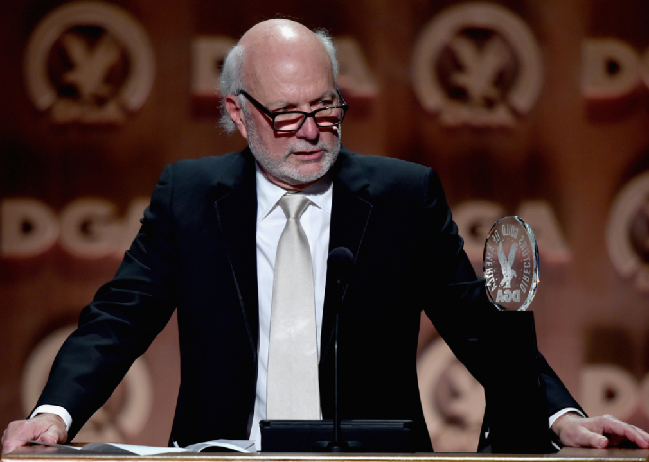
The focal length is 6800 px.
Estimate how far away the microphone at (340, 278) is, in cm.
1074.3
